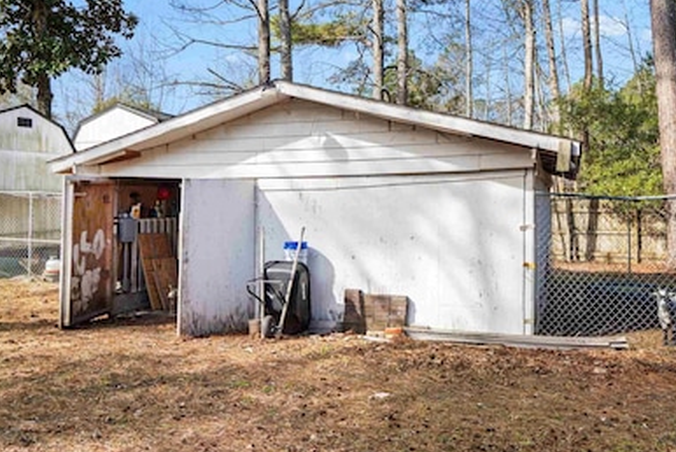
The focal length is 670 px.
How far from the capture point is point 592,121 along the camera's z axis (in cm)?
1493

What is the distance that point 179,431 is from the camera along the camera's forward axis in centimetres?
444

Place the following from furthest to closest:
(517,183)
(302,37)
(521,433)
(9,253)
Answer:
(302,37)
(9,253)
(517,183)
(521,433)

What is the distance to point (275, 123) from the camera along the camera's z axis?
7.98 meters

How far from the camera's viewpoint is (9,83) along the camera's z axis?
21.3 meters

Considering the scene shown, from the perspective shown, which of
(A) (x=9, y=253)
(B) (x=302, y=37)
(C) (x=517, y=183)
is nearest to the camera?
(C) (x=517, y=183)

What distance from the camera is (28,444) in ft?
13.8

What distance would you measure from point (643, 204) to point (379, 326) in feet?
29.9

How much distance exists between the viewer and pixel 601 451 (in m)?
4.02

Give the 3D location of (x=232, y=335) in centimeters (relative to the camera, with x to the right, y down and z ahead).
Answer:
(-118, 122, 762)

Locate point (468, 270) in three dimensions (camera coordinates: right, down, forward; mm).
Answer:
(1401, 472, 7180)

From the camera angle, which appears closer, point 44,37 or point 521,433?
point 521,433

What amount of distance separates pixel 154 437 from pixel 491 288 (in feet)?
13.0

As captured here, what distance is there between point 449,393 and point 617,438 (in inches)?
53.4

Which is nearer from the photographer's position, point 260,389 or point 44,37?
point 260,389

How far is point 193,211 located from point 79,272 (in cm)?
201

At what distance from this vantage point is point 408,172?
24.2ft

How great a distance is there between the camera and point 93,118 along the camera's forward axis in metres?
20.2

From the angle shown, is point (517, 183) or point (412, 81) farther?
point (412, 81)

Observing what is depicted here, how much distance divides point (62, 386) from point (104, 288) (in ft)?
11.3

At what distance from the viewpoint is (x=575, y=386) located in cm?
545

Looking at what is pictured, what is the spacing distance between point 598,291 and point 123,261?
622cm

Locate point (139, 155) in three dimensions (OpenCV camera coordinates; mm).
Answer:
(-2605, -939, 8797)
